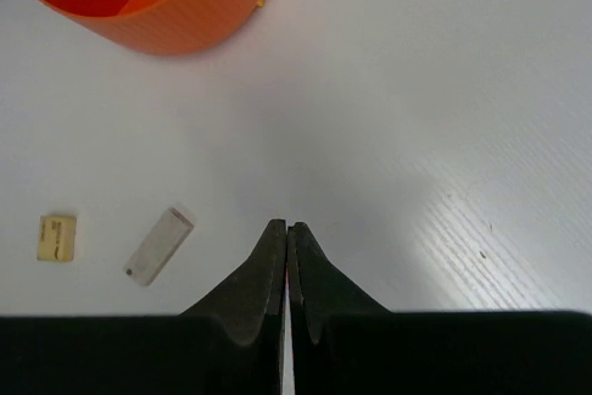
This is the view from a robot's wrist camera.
(1) In this gripper camera view, is the yellowish square block at pixel 57,229 too wide to fit between fingers that open to 4.2 centimetres? Reply YES or NO.
Solution: NO.
(2) Tell me: right or left, which way does the yellowish square block at pixel 57,229 have to move to be centred across the width of the photo?
Solution: right
